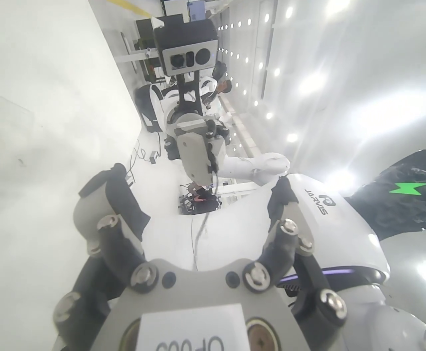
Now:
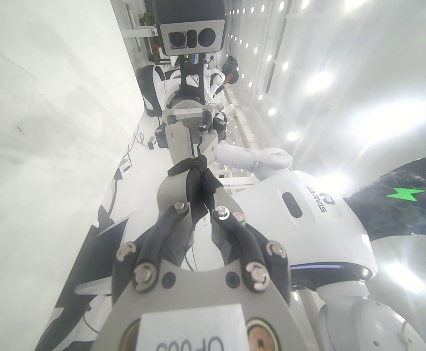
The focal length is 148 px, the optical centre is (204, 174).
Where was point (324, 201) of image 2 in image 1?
[324, 203]
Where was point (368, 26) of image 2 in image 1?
[353, 27]
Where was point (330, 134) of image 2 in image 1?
[330, 132]
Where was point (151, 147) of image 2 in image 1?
[153, 162]
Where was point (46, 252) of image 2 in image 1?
[48, 277]
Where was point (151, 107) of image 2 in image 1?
[150, 124]
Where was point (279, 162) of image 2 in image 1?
[276, 167]
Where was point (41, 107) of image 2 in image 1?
[41, 137]
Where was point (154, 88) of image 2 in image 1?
[152, 106]
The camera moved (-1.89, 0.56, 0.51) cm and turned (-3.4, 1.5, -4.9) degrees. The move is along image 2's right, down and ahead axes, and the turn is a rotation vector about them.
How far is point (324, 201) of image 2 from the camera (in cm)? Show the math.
Match in image 1: (324, 203)
Lens distortion: small
Corrected for the turn = (324, 203) rotated by (3.4, -1.5, 4.9) degrees = (314, 203)
Shift in x = 314 − 324 = -10 px
Pixels from centre = 314 − 204 = 110 px
Depth = (focal length × move right − pixels from centre × move ahead) / shift = (148 × (-1.89) − 110 × 0.51) / (-10) = (-279.72 − 56.1) / (-10) = -335.82 / (-10) = 33.6 cm
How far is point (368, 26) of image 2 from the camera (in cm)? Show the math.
Match in image 1: (353, 27)
Lens distortion: small
Corrected for the turn = (353, 27) rotated by (3.4, -1.5, 4.9) degrees = (367, 27)
Shift in x = 367 − 368 = -1 px, too small to triangulate
Estimated depth ≈ 246.6 cm
